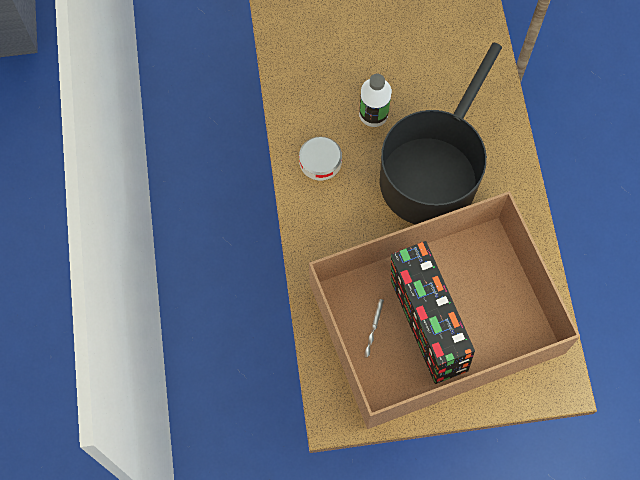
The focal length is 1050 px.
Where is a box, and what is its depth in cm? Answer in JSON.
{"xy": [431, 312], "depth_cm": 183.1}
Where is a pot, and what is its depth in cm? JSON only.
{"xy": [435, 157], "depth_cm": 211.4}
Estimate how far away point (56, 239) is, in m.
2.730
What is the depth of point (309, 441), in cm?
191.4
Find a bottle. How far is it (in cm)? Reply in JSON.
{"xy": [375, 101], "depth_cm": 204.9}
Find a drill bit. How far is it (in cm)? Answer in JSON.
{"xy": [374, 326], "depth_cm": 198.0}
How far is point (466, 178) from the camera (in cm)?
209.7
